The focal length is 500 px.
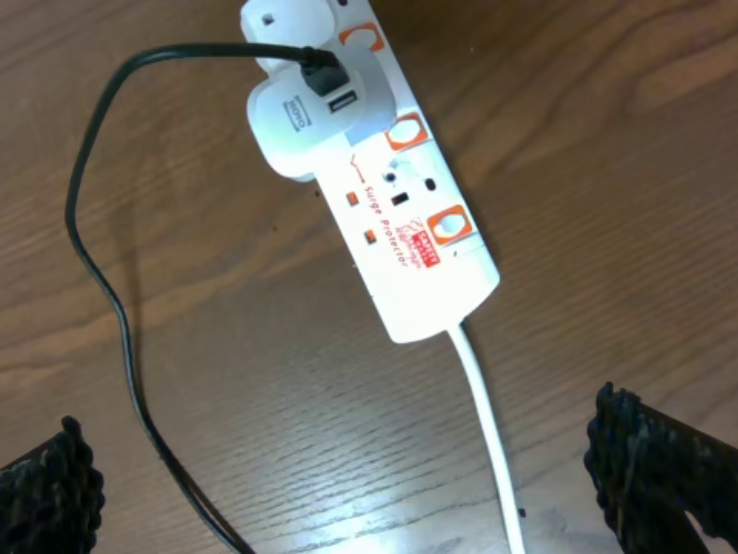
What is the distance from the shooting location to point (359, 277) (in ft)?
0.950

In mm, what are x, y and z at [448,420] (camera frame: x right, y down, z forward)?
(44, 82, 288)

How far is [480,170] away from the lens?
283mm

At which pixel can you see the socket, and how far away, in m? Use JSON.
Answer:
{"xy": [377, 185], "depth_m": 0.262}

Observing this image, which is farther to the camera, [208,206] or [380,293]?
[208,206]

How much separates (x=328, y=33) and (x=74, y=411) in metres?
0.278

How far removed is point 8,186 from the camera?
1.008 ft

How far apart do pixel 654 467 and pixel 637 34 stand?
0.269 metres

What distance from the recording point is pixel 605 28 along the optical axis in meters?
0.275

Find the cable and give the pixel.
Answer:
[122, 320]

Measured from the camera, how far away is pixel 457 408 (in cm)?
28.7

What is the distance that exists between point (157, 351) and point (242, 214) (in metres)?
0.101

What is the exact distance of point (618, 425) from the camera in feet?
0.290

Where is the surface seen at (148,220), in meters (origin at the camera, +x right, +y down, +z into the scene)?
(-0.138, -0.035, 0.300)

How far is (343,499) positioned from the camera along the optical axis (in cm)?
29.4

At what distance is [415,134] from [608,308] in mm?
139

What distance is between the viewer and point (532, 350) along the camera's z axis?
0.283 m

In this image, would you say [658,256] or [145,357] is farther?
[145,357]
